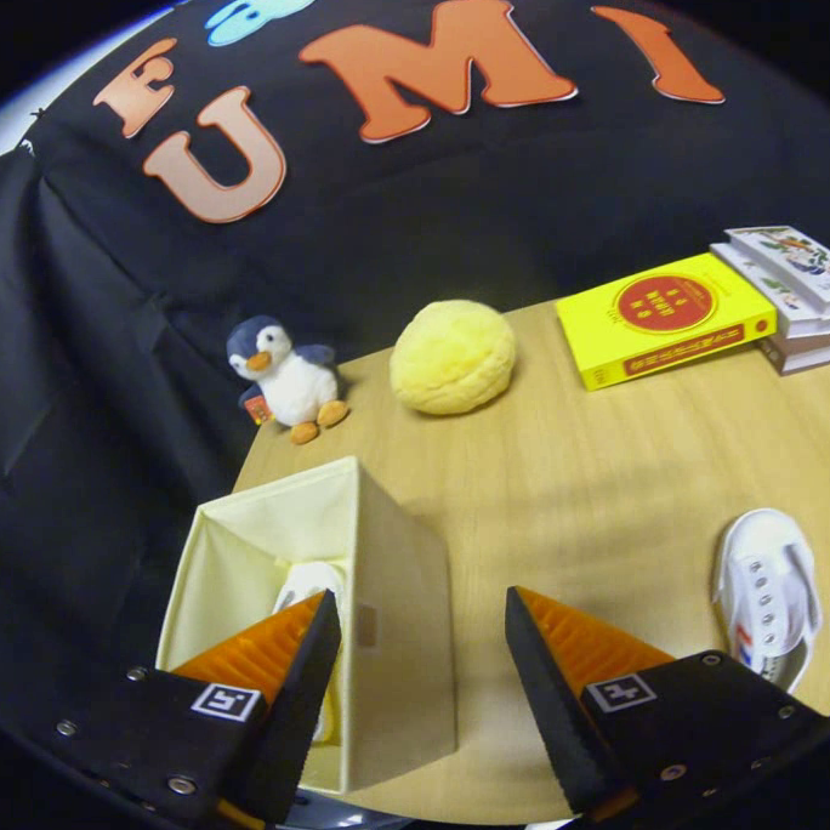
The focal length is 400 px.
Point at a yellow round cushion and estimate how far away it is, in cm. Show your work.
Position in the image: (453, 357)
Opposite edges: (391, 357), (515, 357)
Apparent size = 515 - 391 = 124 px
Actual size ≈ 14.4 cm
Depth = focal length × actual size / apparent size = 400 × 14.4 / 124 = 46.5 cm
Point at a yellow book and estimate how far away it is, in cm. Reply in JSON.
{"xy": [678, 312], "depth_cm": 36.5}
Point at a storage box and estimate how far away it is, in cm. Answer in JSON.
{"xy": [323, 515], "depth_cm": 29.6}
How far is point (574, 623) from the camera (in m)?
0.11
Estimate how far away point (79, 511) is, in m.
0.62
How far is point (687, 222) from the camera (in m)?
0.44
